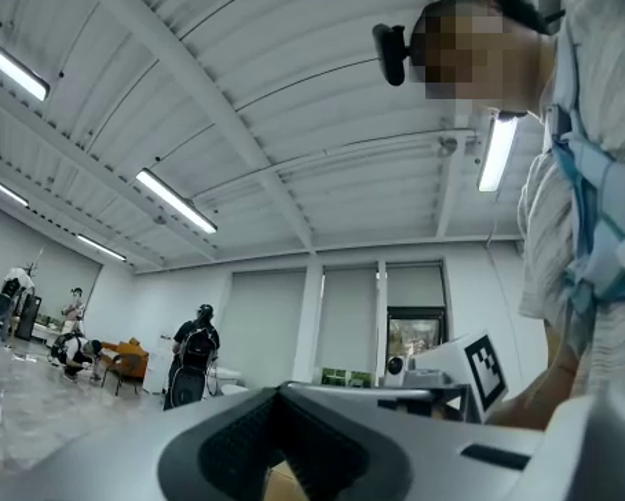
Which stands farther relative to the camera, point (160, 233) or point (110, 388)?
point (160, 233)

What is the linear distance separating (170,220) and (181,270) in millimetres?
1962

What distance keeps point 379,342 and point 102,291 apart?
20.461ft

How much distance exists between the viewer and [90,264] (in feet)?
11.412

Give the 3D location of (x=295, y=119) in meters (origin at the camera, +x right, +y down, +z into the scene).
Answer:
(-0.113, -1.154, 1.717)

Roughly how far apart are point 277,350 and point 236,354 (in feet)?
2.508

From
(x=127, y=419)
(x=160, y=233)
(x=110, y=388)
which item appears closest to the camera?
(x=127, y=419)

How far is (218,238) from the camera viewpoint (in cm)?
344.3

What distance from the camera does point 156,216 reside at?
2469 millimetres

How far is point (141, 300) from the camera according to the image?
434.3 cm

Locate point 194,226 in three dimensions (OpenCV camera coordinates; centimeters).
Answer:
(-191.4, -45.6, 310.1)

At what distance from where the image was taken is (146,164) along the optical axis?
1.985 metres

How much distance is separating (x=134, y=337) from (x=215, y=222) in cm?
403.4

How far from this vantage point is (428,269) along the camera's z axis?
2.807 m

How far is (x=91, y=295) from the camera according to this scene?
131.74 inches

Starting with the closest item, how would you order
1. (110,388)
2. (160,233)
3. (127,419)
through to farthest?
(127,419) < (110,388) < (160,233)

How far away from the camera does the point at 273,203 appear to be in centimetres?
263.7

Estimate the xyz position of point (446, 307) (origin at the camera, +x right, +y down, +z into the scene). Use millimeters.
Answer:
(1753, 667, 2459)

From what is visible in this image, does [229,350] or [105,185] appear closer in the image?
[105,185]

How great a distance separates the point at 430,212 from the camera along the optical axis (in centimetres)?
254.2

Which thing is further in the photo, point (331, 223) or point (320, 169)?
point (331, 223)

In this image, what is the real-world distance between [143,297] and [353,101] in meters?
6.061

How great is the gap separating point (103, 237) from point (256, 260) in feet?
10.821
